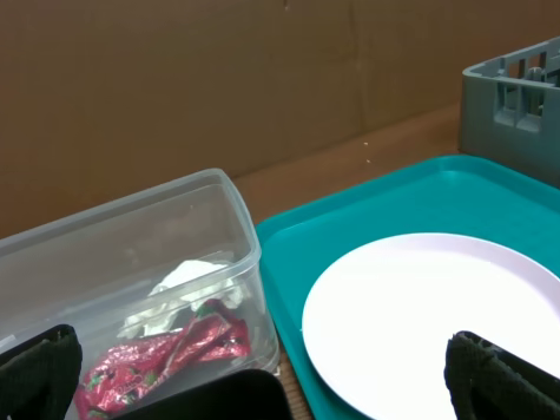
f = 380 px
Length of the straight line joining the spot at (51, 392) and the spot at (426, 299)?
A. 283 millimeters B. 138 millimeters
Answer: A
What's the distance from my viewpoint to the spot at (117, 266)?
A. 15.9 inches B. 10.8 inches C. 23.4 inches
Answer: A
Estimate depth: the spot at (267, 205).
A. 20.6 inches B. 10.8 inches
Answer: A
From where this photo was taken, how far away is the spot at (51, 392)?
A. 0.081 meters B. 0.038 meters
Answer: A
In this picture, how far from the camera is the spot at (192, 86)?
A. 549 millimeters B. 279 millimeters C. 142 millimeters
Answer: A
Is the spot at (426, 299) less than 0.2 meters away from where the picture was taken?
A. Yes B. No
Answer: B
